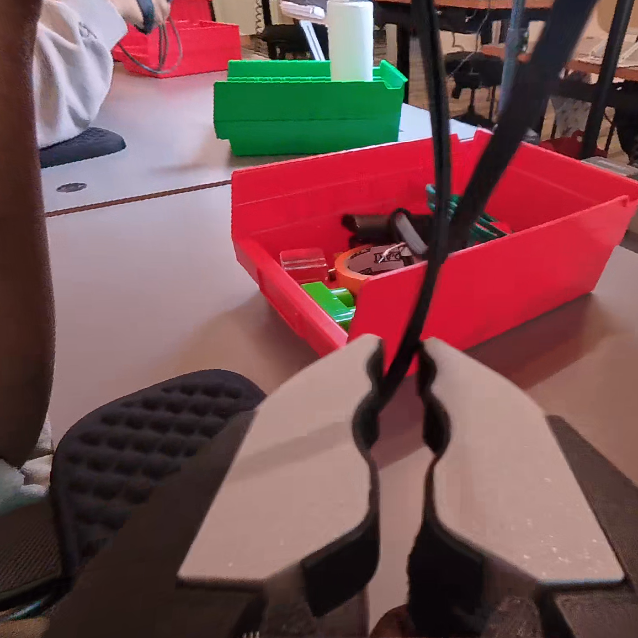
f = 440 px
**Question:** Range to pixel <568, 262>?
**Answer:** ~336 mm

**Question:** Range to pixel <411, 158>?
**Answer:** ~470 mm

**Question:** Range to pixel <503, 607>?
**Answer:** ~52 mm

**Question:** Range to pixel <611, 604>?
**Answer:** ~50 mm

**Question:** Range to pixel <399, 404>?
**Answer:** ~306 mm

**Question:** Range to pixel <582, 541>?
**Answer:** ~58 mm

